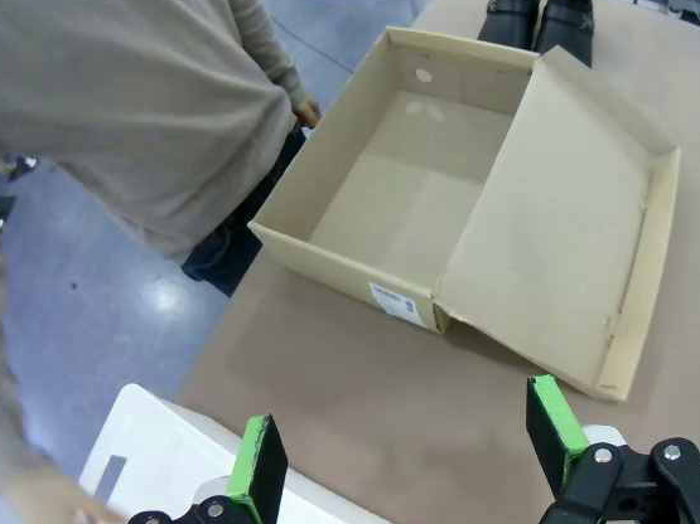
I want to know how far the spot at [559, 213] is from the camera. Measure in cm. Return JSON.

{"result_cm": 43.3}

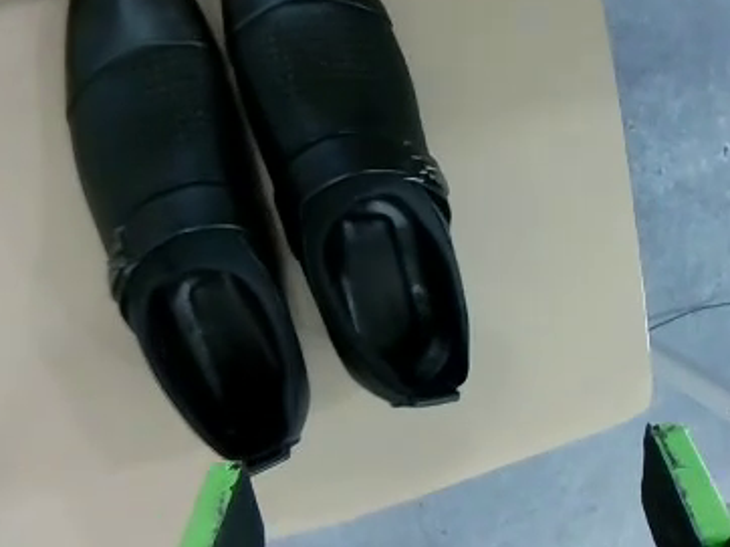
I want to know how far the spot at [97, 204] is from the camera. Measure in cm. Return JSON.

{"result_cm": 33.9}

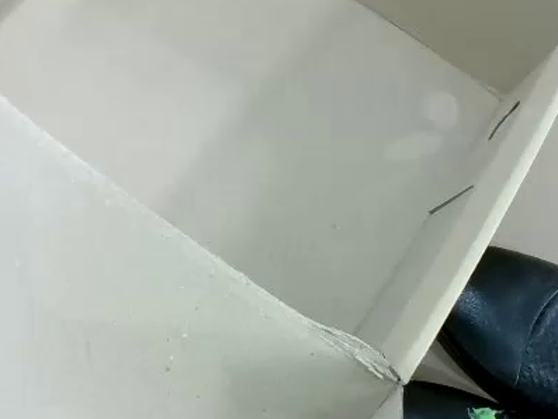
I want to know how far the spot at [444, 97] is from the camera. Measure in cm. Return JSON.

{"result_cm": 31.2}

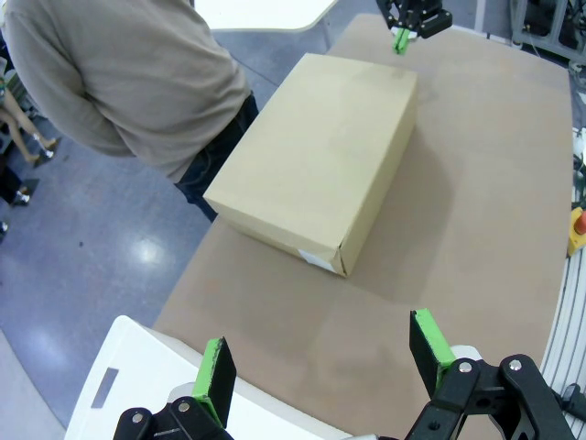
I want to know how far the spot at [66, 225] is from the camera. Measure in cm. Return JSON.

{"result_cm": 208.9}

